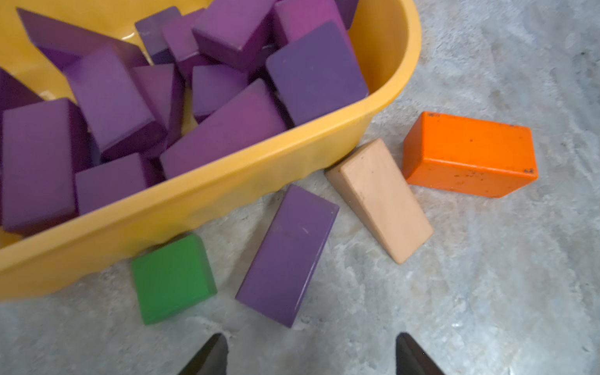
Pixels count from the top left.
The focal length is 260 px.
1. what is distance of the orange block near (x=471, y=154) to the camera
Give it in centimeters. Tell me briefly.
The orange block near (x=471, y=154) has a depth from the camera of 12.9 centimeters.
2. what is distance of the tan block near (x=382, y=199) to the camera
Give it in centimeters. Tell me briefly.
The tan block near (x=382, y=199) has a depth from the camera of 13.6 centimeters.
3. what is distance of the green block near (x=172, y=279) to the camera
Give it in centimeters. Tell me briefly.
The green block near (x=172, y=279) has a depth from the camera of 12.5 centimeters.
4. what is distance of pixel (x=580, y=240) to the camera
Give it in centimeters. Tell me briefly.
Pixel (x=580, y=240) has a depth from the camera of 14.3 centimeters.
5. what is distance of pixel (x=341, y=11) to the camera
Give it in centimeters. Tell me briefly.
Pixel (x=341, y=11) has a depth from the camera of 14.2 centimeters.
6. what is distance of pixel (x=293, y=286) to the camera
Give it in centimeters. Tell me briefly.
Pixel (x=293, y=286) has a depth from the camera of 12.2 centimeters.
